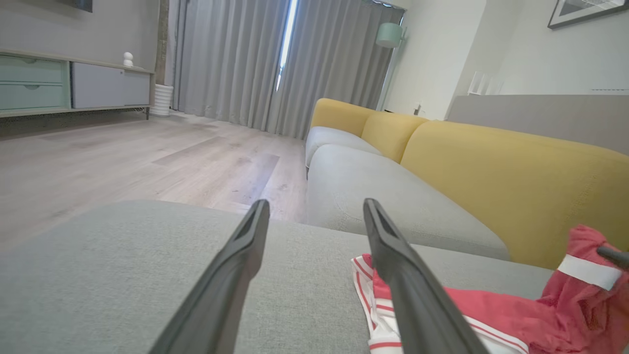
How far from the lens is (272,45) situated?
3298 millimetres

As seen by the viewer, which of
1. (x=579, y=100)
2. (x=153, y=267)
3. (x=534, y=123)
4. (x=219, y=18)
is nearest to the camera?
(x=153, y=267)

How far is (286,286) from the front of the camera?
27.5 cm

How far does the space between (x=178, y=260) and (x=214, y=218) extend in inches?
4.94

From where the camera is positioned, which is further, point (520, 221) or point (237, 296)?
point (520, 221)

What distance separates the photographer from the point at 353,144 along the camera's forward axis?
1.875 metres

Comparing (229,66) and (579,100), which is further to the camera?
(229,66)

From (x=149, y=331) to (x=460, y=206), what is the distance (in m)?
1.004

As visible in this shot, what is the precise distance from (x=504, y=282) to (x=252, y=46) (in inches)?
148.60

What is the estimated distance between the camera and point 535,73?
139.4cm

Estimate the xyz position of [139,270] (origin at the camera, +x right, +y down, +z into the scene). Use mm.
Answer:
(-188, 89, 253)

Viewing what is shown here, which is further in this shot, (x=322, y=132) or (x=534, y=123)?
(x=322, y=132)

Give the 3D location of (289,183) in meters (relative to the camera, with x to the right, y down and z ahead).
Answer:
(-0.176, -0.027, 1.740)

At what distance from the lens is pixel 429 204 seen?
0.783 m

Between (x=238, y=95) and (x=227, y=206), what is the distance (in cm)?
278.5

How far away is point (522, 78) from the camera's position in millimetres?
1487

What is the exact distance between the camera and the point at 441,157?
1230 millimetres

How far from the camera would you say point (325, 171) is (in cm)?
103.3

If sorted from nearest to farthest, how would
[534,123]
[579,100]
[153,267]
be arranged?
[153,267] → [579,100] → [534,123]

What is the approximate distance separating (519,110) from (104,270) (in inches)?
65.30

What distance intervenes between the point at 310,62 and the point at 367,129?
59.33 inches

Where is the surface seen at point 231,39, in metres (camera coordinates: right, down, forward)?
(-1.129, -2.036, 3.250)

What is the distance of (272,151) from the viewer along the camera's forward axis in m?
2.556
